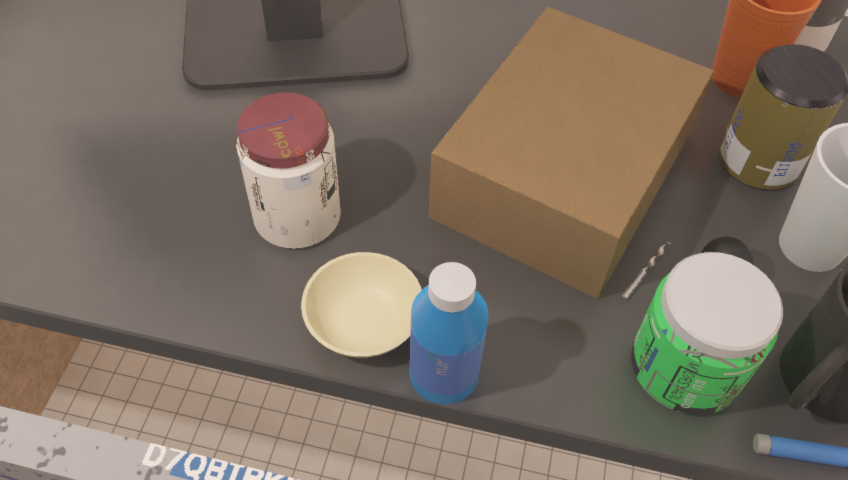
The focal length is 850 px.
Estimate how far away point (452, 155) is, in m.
0.66
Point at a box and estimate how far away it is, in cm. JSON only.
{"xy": [566, 148], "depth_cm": 66.8}
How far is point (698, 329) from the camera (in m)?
0.56
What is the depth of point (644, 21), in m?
0.89
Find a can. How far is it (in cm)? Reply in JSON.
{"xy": [782, 115], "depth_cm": 68.5}
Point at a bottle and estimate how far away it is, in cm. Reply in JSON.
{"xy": [447, 335], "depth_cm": 55.5}
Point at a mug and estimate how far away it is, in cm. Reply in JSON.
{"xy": [813, 348], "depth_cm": 60.1}
